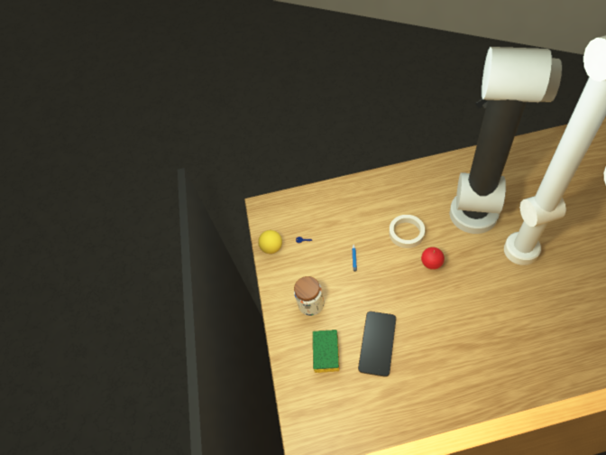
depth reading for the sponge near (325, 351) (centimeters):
108
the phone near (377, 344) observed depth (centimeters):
110
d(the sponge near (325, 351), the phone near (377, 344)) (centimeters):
13
